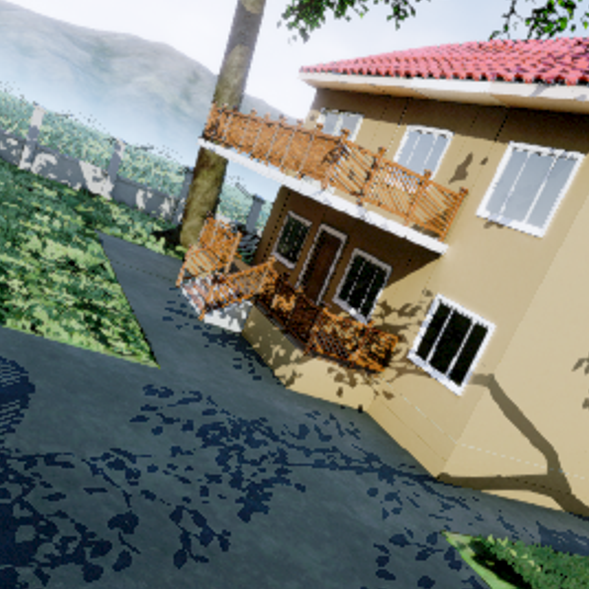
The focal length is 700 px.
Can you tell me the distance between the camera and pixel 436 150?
1615 centimetres

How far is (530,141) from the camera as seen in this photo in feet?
44.0

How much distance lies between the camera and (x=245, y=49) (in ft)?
81.6

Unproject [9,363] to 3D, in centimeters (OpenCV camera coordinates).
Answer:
(-402, 102, 984)

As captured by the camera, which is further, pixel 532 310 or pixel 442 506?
pixel 532 310

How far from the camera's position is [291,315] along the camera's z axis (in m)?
15.4

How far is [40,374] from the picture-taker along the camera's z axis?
989 cm

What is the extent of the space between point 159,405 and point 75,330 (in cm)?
265

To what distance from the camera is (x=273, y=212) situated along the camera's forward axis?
2352 cm

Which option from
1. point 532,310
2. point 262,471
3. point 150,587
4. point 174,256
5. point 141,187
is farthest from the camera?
point 141,187

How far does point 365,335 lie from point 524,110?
5.00 metres

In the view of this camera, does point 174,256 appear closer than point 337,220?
No

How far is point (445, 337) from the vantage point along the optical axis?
13.7 metres

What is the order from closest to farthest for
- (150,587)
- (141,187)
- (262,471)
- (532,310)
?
(150,587) < (262,471) < (532,310) < (141,187)

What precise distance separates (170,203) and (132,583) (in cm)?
2662

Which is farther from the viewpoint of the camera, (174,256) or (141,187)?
(141,187)

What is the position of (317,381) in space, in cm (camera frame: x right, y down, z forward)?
(47, 186, 1448)

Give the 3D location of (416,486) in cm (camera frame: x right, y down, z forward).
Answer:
(208, 331, 1165)

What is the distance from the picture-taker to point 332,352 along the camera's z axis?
14513 millimetres

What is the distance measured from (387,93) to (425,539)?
12.3 meters

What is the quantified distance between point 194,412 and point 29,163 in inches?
844

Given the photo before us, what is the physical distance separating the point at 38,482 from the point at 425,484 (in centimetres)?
709

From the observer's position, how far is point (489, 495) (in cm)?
1279
